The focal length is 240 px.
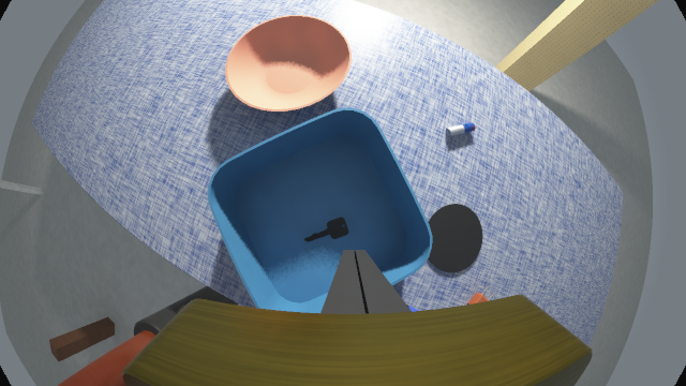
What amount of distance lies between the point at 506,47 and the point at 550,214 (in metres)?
1.61

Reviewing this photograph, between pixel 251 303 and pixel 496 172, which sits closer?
pixel 251 303

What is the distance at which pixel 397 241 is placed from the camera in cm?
30.1

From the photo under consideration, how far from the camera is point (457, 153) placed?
32.6 centimetres

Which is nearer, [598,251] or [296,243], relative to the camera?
[296,243]

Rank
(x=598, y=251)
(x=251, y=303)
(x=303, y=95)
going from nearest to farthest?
(x=251, y=303)
(x=303, y=95)
(x=598, y=251)

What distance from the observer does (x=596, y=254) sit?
33.4cm

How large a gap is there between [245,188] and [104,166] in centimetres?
31.4

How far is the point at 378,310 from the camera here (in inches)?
2.94

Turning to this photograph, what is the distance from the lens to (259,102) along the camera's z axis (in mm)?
288

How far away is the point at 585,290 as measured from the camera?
1.054ft

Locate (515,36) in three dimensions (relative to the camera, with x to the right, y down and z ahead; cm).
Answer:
(135.7, -123.0, 124.9)

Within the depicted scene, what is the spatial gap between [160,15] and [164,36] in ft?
0.34

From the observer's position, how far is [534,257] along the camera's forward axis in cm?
31.7

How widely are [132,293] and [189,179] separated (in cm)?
122.4

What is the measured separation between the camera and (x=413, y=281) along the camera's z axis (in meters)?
0.30

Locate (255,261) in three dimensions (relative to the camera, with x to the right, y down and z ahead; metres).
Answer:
(-0.105, 0.082, 0.267)
